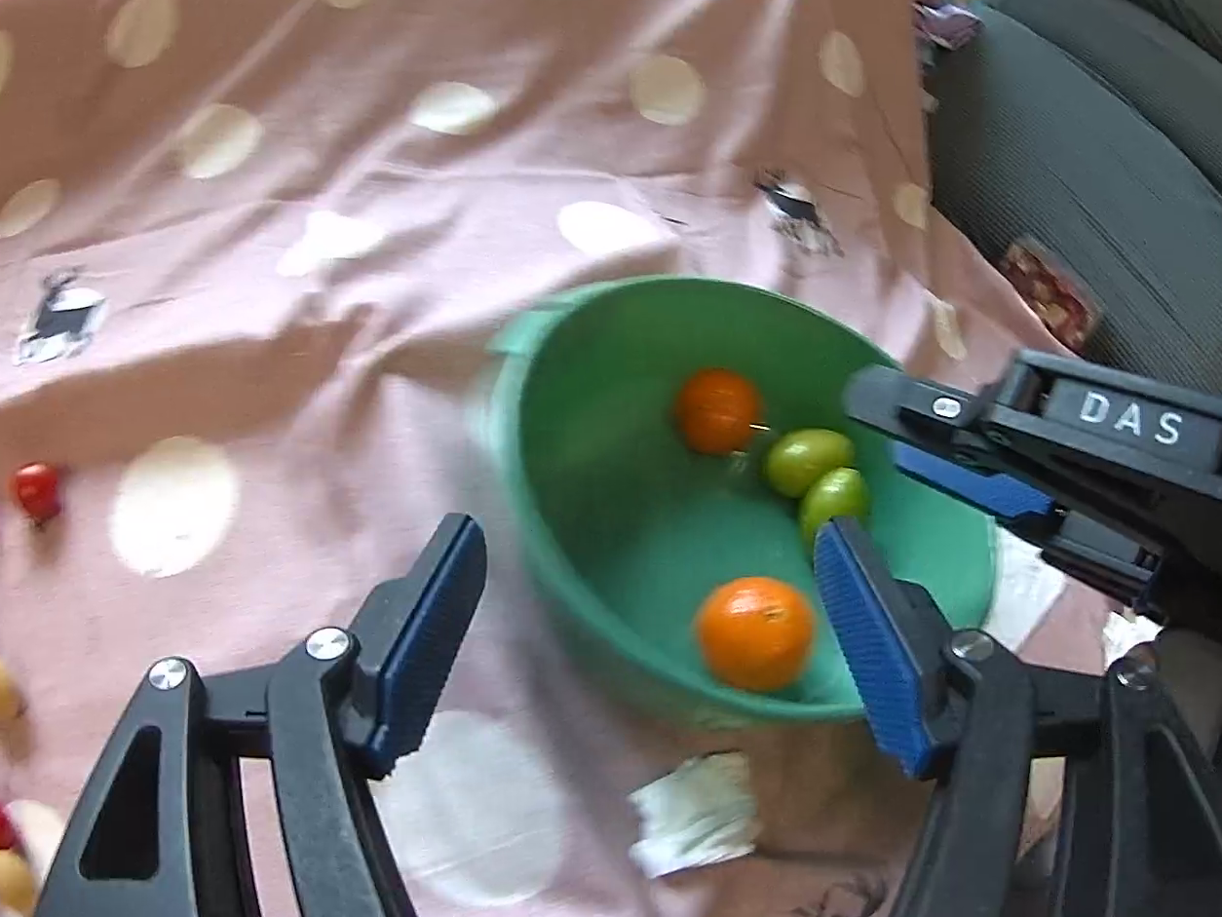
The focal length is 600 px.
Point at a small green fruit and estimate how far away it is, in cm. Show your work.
Location: (799, 459)
Edge pixels: (767, 482), (841, 434)
Size in the image = sqrt((841 - 767)^2 + (482 - 434)^2) = 88 px
True size: about 4.4 cm
Depth = focal length * true size / size in the image = 600 * 4.4 / 88 = 30.0 cm
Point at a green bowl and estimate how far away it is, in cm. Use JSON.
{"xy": [636, 525], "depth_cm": 26.0}
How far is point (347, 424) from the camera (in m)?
0.23
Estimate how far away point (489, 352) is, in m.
0.28
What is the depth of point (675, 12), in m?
0.50
